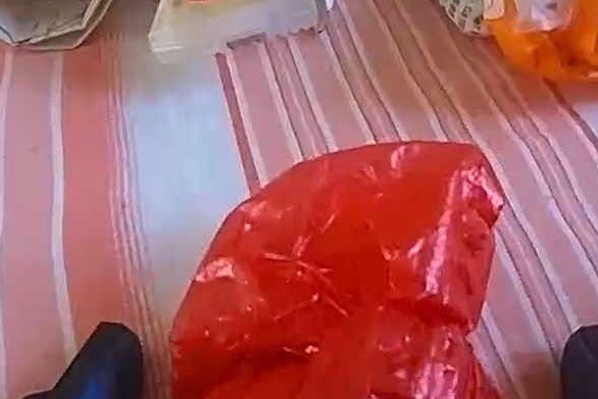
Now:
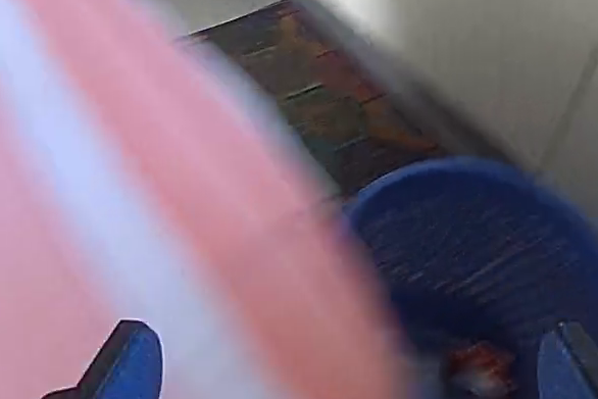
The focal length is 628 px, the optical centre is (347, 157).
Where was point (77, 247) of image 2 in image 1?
out of view
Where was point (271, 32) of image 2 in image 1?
out of view
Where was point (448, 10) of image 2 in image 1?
out of view
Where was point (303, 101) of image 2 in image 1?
out of view
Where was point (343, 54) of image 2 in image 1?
out of view
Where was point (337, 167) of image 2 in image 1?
out of view
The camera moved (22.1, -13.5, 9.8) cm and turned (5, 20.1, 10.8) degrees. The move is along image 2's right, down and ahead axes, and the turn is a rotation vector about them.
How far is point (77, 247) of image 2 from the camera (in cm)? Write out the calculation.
Match in image 1: out of view, so can't triangulate
Depth ≈ 19.3 cm
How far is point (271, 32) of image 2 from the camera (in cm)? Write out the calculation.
Match in image 1: out of view, so can't triangulate
Depth ≈ 107.3 cm
